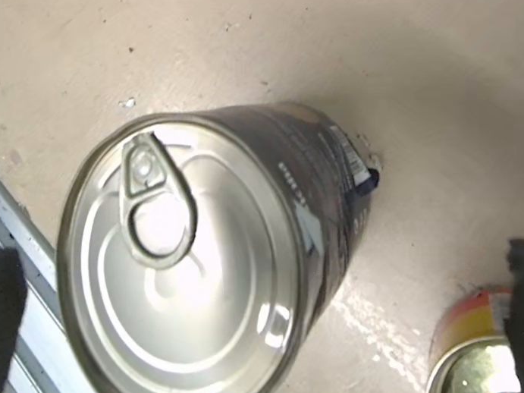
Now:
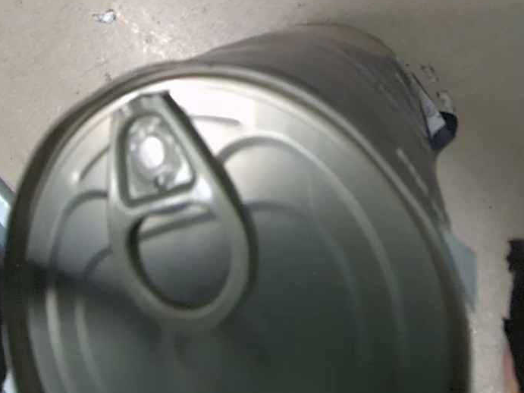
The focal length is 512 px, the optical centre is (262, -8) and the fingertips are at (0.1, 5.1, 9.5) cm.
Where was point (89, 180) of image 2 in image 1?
[109, 186]
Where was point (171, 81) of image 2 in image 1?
[154, 126]
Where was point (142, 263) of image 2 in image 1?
[136, 231]
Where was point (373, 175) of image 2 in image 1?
[259, 175]
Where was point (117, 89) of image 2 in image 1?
[125, 132]
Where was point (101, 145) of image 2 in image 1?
[116, 164]
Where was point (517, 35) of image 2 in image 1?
[423, 109]
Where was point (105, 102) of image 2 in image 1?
[119, 139]
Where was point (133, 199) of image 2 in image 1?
[132, 193]
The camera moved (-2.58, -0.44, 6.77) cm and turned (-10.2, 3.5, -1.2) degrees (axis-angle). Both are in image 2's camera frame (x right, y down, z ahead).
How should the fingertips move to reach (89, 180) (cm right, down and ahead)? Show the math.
Same point in image 1: (109, 186)
Lens distortion: small, but non-square pixels can throw off triangulation
Depth ≈ 8.2 cm
Right of the camera ≈ -2.8 cm
Down from the camera ≈ 2.8 cm
From the fingertips = (right, down, depth) - fingertips = (-2.8, 2.8, 8.2) - (0.1, 5.1, 9.5) = (-2.9, -2.3, -1.3) cm
Between the fingers? no
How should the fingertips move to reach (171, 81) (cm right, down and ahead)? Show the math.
Same point in image 1: (154, 126)
Lens distortion: small, but non-square pixels can throw off triangulation
Depth ≈ 8.0 cm
Right of the camera = (x - centre x) × depth / focal length = (171 - 262) × 8.0 / 512 = -1.4 cm
Down from the camera = (y - centre y) × depth / focal length = (81 - (-8)) × 8.0 / 512 = 1.4 cm
From the fingertips = (right, down, depth) - fingertips = (-1.4, 1.4, 8.0) - (0.1, 5.1, 9.5) = (-1.5, -3.7, -1.5) cm
Between the fingers? no
